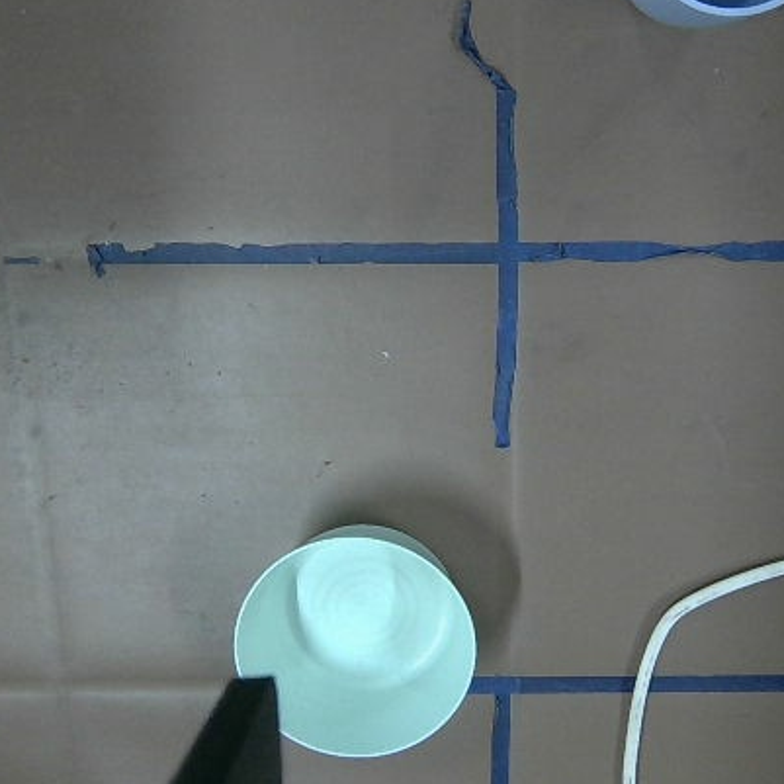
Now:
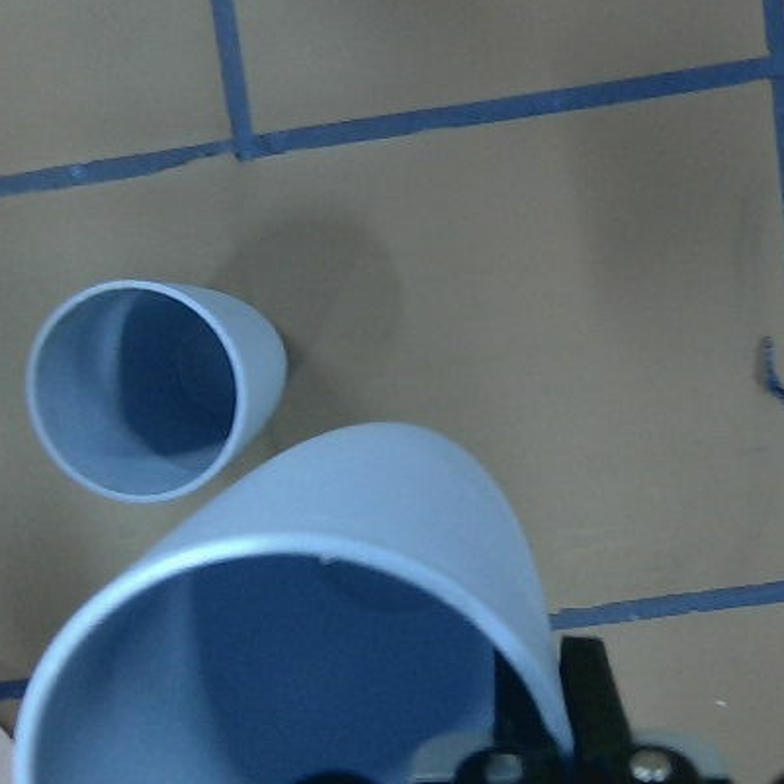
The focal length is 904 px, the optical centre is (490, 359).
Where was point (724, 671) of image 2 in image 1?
[392, 323]
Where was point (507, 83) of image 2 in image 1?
out of view
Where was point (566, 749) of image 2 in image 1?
on the gripper
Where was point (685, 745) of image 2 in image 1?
on the gripper
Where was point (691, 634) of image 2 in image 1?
[364, 283]
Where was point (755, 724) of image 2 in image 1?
[416, 377]
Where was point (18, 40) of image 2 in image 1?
out of view
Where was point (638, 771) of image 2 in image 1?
on the gripper
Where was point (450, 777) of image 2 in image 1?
on the gripper
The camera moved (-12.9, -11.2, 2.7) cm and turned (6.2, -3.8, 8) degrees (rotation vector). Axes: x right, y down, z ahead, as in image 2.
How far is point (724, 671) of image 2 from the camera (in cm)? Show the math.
In image 1: (392, 323)
Lens distortion: small
Without the rotation = (392, 323) rotated by (-6.2, 3.8, -8) degrees = (455, 430)
Disparity in x = 455 - 724 = -269 px
Pixels from centre = 455 - 490 = -35 px
Depth = (focal length * move right - pixels from centre * move ahead) / disparity = (904 * (-12.9) - (-35) * 2.7) / (-269) = (-11661.6 - (-94.5)) / (-269) = -11567.1 / (-269) = 43.0 cm
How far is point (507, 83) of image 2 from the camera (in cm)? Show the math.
In image 1: out of view, so can't triangulate
Estimated depth ~ 40.0 cm
